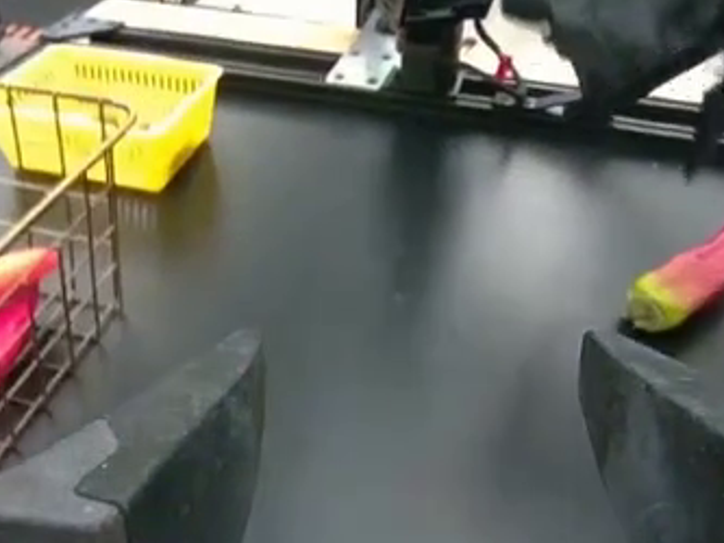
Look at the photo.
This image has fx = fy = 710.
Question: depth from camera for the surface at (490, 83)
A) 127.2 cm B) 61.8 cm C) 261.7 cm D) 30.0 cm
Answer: B

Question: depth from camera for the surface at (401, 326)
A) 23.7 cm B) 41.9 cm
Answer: B

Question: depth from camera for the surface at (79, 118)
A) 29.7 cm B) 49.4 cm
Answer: B

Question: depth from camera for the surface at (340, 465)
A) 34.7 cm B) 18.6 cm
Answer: A

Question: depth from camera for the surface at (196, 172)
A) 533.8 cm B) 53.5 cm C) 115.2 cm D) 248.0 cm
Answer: B

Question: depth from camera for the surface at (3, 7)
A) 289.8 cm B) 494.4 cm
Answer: A

